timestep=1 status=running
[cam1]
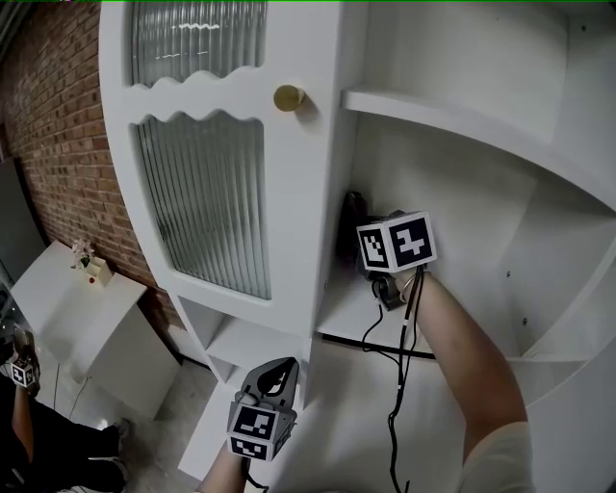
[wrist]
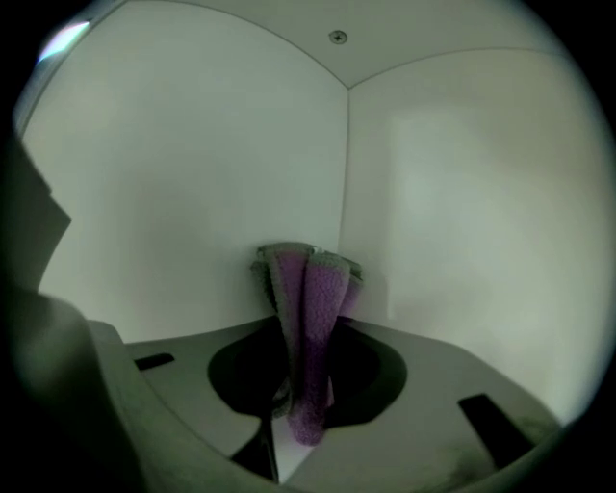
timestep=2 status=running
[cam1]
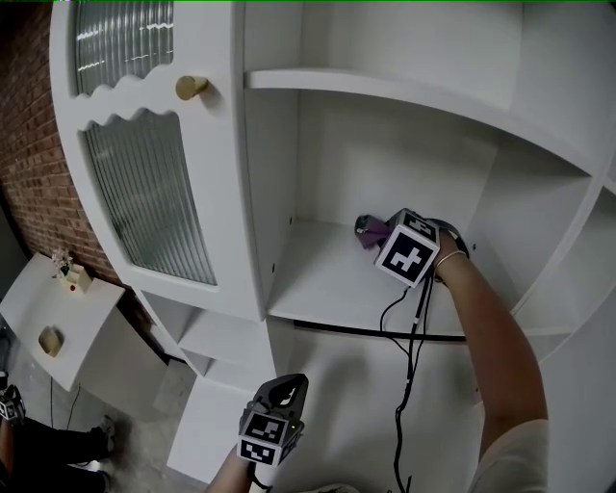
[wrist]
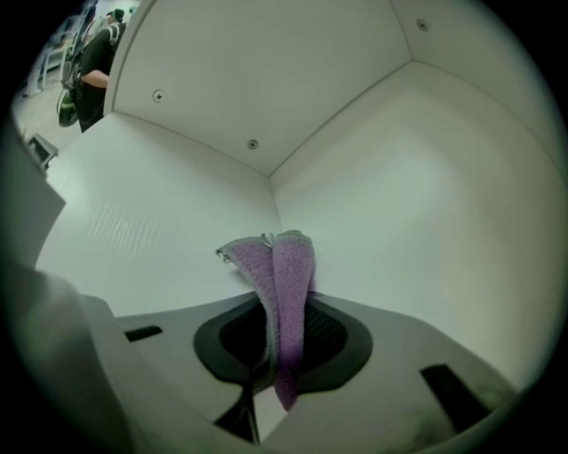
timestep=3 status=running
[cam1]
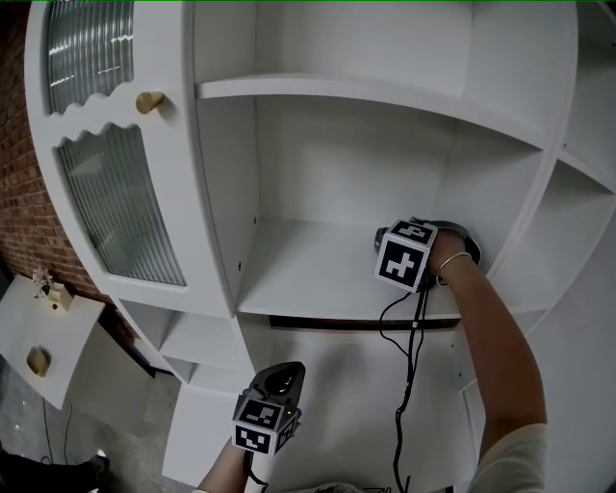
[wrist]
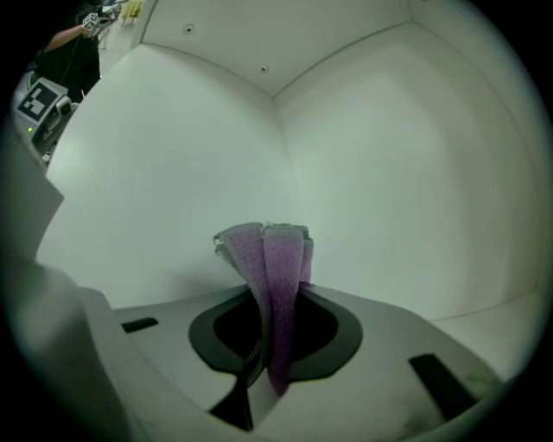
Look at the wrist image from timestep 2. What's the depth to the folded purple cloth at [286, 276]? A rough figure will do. About 0.08 m
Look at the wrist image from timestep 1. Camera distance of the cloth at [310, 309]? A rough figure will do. About 0.08 m
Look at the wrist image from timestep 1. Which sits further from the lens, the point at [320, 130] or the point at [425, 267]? The point at [320, 130]
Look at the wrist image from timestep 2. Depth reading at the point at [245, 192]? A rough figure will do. About 0.17 m
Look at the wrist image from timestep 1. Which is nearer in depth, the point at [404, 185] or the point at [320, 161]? The point at [404, 185]
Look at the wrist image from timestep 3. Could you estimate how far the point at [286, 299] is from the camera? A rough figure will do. About 0.09 m
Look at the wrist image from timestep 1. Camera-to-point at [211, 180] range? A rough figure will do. About 0.06 m
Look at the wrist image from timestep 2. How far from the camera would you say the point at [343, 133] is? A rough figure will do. About 0.14 m
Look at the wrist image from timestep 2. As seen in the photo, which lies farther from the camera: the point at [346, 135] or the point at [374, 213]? The point at [346, 135]
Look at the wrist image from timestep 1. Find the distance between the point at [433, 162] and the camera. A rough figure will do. About 0.07 m
